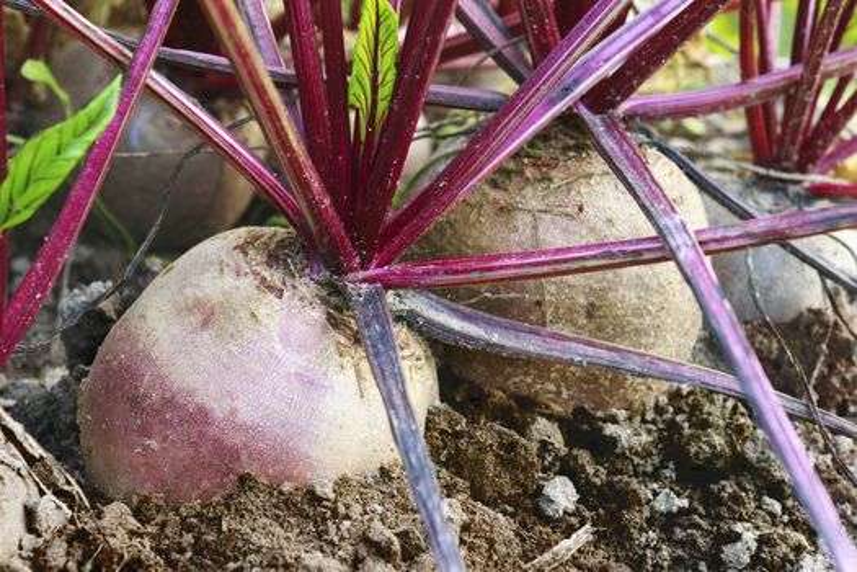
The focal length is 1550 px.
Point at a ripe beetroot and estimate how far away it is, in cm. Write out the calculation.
Location: (235, 379)
Opposite edges: (82, 402), (425, 350)
Apparent span = sqrt((425 - 82)^2 + (402 - 350)^2) = 347 px
Physical span: about 8.3 cm
Distance = focal length * physical span / apparent span = 1550 * 8.3 / 347 = 37.1 cm
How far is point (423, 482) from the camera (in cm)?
33.2
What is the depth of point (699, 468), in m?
0.407
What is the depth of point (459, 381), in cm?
41.9
